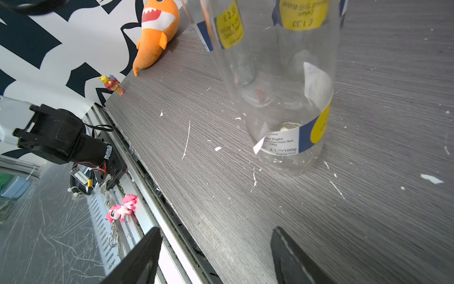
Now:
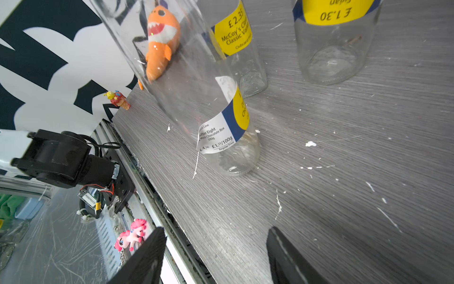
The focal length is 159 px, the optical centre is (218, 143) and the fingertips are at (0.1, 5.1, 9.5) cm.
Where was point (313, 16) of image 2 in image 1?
[288, 23]
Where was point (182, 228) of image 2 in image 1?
[170, 201]
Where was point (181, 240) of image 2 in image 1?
[168, 212]
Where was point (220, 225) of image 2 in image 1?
[204, 198]
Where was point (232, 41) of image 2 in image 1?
[228, 35]
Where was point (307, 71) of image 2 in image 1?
[287, 69]
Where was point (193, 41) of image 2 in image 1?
[190, 30]
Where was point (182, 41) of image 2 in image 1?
[179, 30]
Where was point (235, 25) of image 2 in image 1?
[228, 20]
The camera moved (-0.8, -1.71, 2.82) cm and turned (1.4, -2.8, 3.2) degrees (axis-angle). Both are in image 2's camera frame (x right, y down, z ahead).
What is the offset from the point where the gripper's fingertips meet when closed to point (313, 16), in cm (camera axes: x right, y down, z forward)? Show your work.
Same point in image 1: (288, 23)
Lens distortion: small
With the camera's turn undone = (288, 23) rotated by (-1.4, 2.8, -3.2) degrees = (289, 23)
Disparity in x = 289 - 313 = -24 px
Pixels from centre = 289 - 218 = 71 px
Depth = (focal length · move right - pixels from centre · move ahead) / disparity = (159 · (-0.8) - 71 · 2.82) / (-24) = (-127.2 - 200.22) / (-24) = -327.42 / (-24) = 13.6 cm
Right of the camera ≈ 8.1 cm
Down from the camera ≈ -10.1 cm
Offset = (right, down, depth) - fingertips = (8.1, -10.1, 13.6) - (0.1, 5.1, 9.5) = (8.0, -15.2, 4.1) cm
Would closing now pinch that exact spot? no
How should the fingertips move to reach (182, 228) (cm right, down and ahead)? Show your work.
Same point in image 1: (170, 201)
Lens distortion: small, but non-square pixels can throw off triangulation
Estimated depth ≈ 23.6 cm
Right of the camera ≈ -5.4 cm
Down from the camera ≈ 11.8 cm
Offset = (right, down, depth) - fingertips = (-5.4, 11.8, 23.6) - (0.1, 5.1, 9.5) = (-5.5, 6.7, 14.1) cm
Would closing now pinch that exact spot? no
